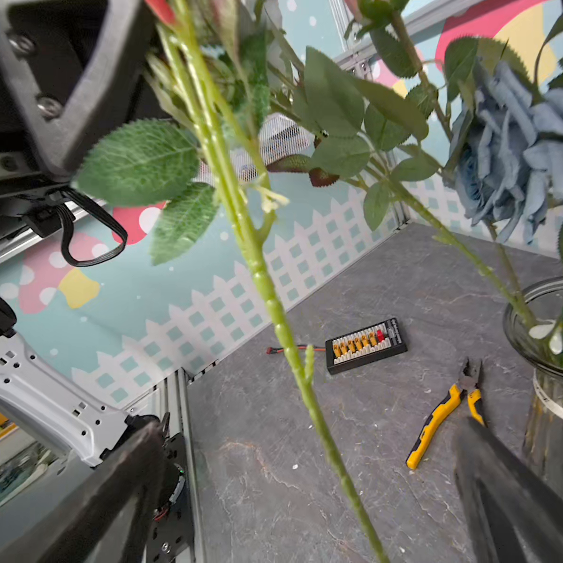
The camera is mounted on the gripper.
For the next grasp on the yellow-handled pliers, shift left or shift right?
Right
What forward advance puts the fingertips level with the yellow-handled pliers in inches?
~10.3 inches
